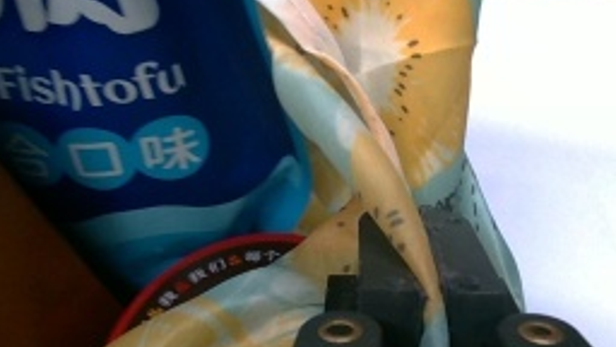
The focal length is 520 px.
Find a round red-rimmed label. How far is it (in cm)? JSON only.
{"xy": [220, 273], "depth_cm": 12.4}
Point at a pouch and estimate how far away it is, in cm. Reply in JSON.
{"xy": [99, 85], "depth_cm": 9.6}
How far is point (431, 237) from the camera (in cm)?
8.8
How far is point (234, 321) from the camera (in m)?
0.09
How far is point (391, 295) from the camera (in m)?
0.07
